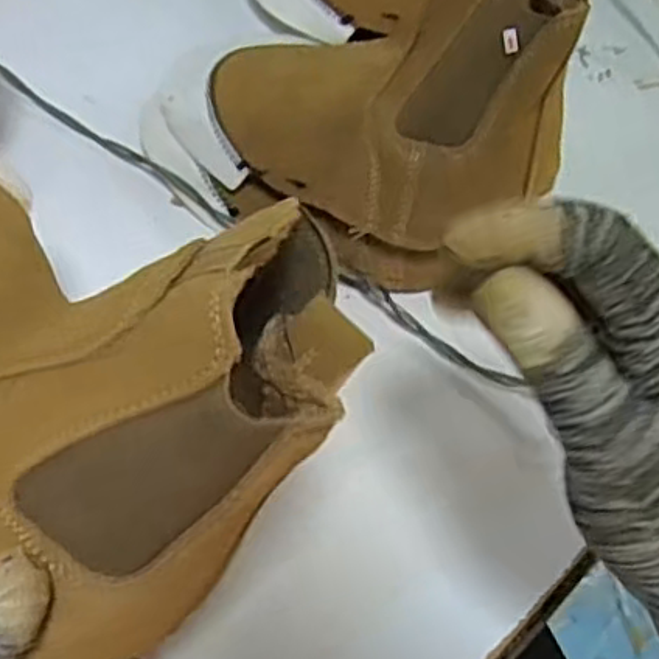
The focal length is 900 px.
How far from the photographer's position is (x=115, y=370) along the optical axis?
0.838 feet

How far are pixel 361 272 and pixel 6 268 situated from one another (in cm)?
22.6

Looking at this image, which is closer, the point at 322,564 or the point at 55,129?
the point at 322,564

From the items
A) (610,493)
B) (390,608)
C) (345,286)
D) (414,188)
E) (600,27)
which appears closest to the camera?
(610,493)

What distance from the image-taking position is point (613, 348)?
280mm

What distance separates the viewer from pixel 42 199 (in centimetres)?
54.8

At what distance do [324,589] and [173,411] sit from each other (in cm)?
20.0

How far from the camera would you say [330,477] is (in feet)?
1.441

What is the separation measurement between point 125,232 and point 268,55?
140mm

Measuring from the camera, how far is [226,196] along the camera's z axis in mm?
531

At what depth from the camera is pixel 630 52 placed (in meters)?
0.639

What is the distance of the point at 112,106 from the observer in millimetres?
599

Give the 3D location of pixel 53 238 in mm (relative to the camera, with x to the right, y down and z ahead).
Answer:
(-164, -54, 530)

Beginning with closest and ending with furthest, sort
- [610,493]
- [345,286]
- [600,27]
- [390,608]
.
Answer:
1. [610,493]
2. [390,608]
3. [345,286]
4. [600,27]

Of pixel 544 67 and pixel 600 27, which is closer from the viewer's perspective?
pixel 544 67

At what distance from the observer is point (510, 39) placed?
1.354ft

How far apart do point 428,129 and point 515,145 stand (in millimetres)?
45

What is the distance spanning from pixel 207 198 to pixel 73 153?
102 millimetres

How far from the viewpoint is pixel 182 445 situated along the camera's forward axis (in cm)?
24.3

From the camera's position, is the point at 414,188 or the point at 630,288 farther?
the point at 414,188

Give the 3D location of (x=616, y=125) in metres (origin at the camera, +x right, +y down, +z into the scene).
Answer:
(0.186, -0.132, 0.607)

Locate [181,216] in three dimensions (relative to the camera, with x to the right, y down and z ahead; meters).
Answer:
(-0.089, -0.067, 0.539)

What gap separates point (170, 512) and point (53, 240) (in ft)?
1.051
